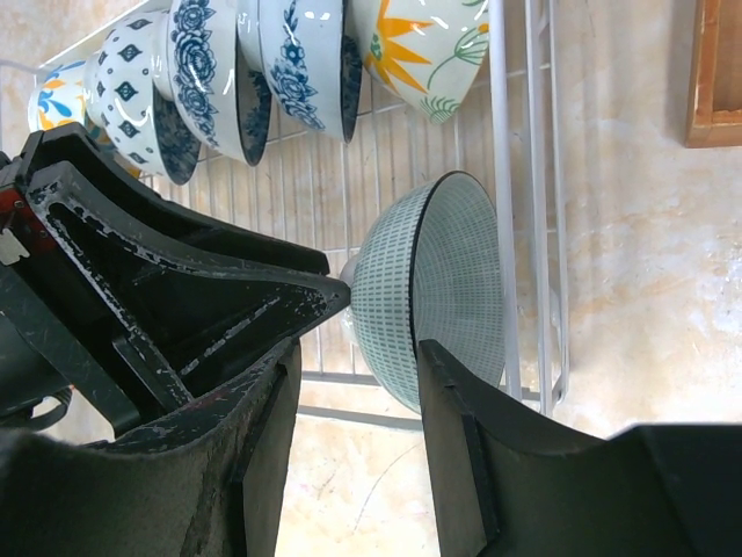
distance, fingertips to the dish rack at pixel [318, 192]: 9.4 inches
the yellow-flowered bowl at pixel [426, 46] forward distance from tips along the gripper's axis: 4.4 inches
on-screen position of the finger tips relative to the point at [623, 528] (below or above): above
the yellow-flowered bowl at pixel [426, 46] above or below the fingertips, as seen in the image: above
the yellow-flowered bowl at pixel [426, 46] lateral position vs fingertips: right by 1.0 inches
